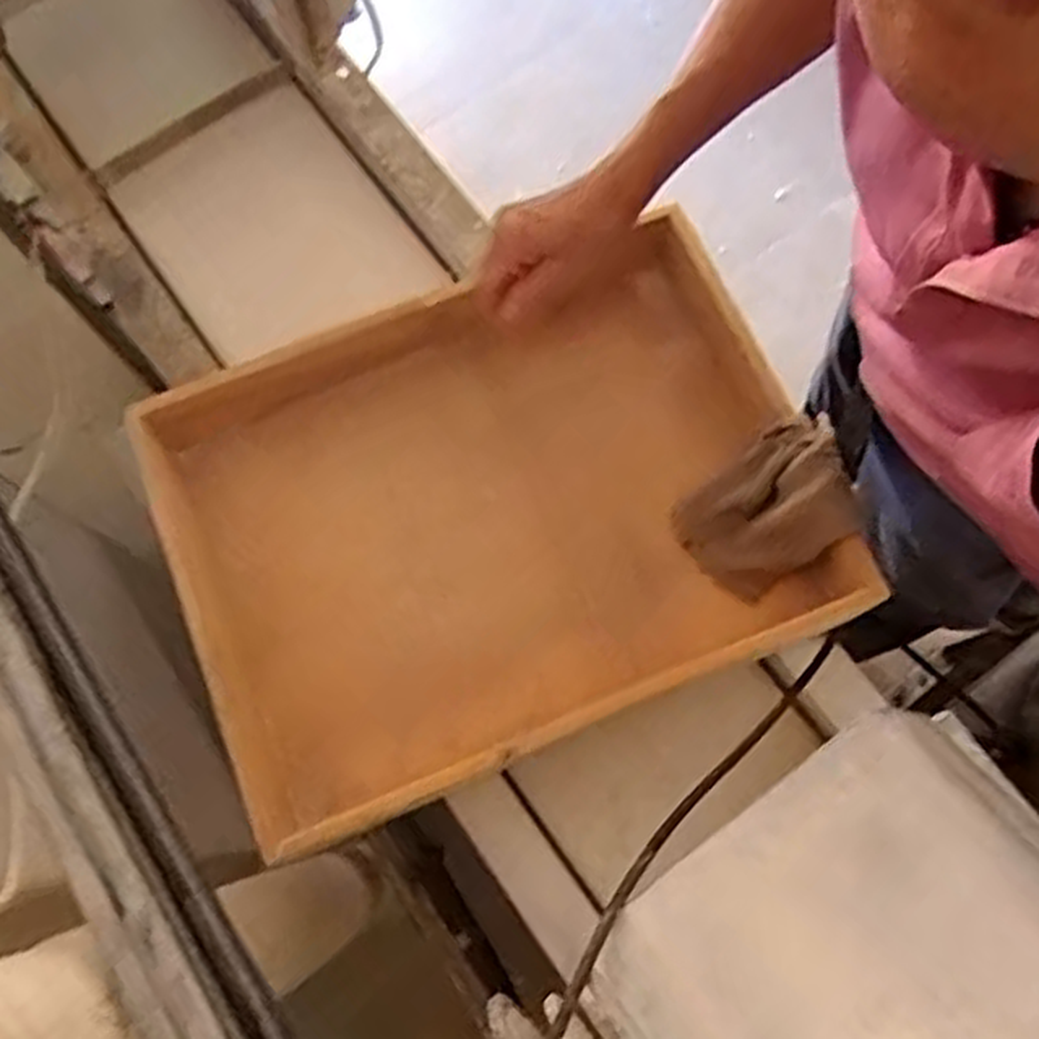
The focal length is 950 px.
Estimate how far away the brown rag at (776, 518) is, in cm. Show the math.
Opposite edges: (682, 548), (836, 444)
Real size ≈ 16.2 cm
Size in pixels = √((836 − 682)² + (548 − 444)²) = 186 px
Distance = focal length × real size / size in pixels = 950 × 16.2 / 186 = 82.7 cm
